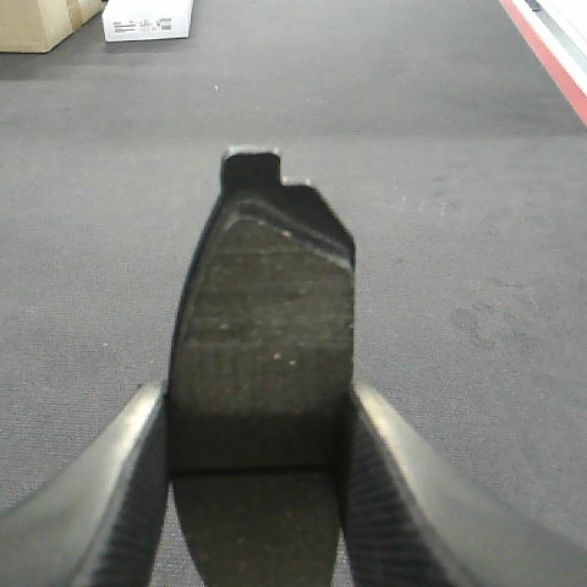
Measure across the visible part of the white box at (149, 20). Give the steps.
True size ≈ 13.9 cm
Edges: (103, 20), (190, 20)
Apparent size = 190 - 103 = 87 px
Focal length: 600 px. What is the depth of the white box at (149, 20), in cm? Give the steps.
Distance from the camera = focal length * true size / apparent size = 600 * 13.9 / 87 = 95.9 cm
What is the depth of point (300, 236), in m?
0.114
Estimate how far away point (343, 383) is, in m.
0.118
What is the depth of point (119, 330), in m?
0.462
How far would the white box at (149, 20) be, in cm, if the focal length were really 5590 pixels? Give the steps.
Distance from the camera = focal length * true size / apparent size = 5590 * 13.9 / 87 = 893.1 cm
